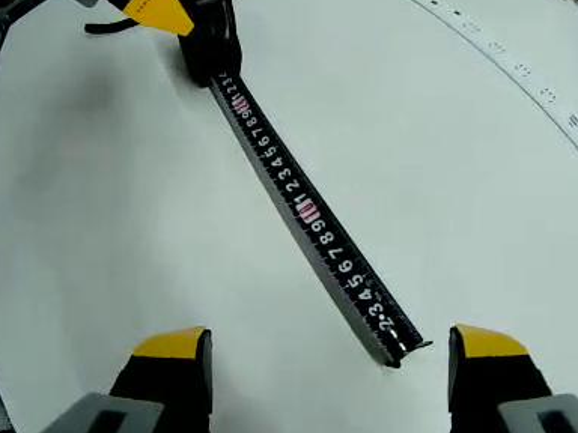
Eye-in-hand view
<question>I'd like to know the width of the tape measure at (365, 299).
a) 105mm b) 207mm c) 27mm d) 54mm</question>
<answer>c</answer>
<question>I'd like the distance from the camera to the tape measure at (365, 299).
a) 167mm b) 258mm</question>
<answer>a</answer>
